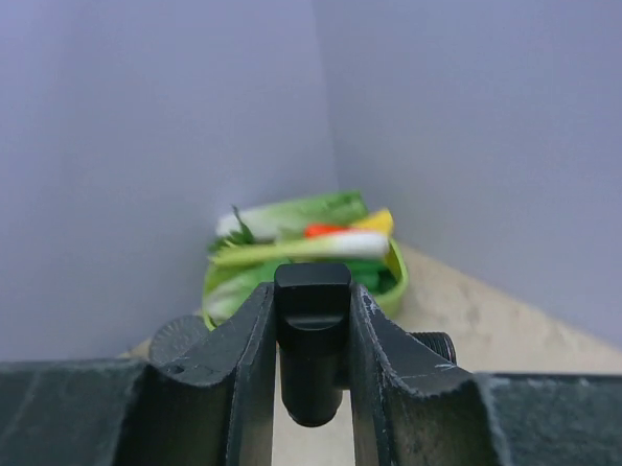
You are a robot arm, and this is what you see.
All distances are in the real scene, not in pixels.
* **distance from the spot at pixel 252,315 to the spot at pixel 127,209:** 69.3 cm
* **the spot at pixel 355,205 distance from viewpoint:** 80.6 cm
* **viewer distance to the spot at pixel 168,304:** 84.4 cm
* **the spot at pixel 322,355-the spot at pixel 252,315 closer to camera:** the spot at pixel 252,315
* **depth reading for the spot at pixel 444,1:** 58.5 cm
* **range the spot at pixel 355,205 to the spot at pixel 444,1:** 36.9 cm
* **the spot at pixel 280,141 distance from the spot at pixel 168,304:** 40.7 cm
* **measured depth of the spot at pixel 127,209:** 72.6 cm
